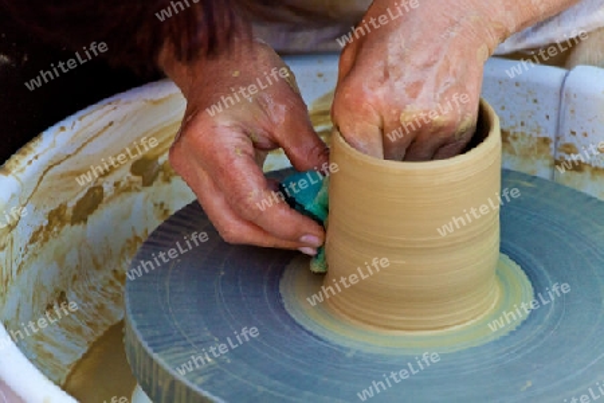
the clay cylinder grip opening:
11.8 cm.
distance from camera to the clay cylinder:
81.0 cm.
